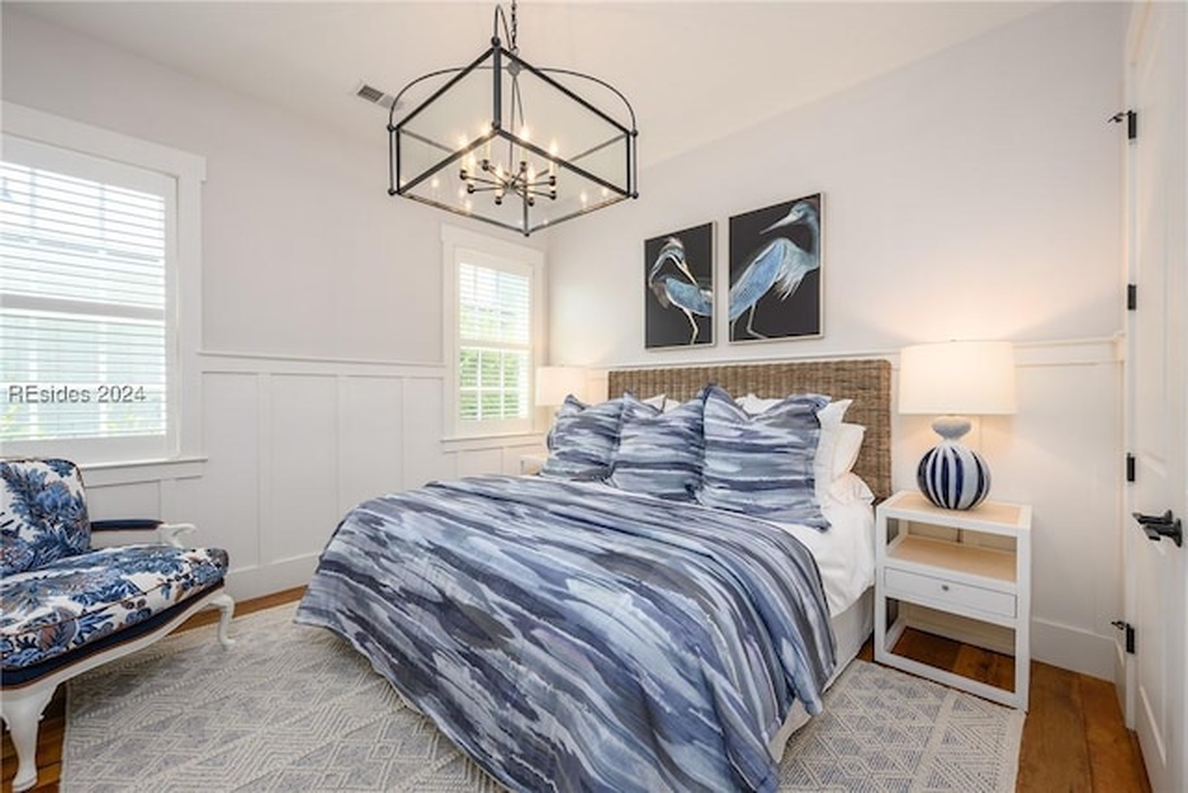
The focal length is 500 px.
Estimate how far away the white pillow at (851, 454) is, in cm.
241.4
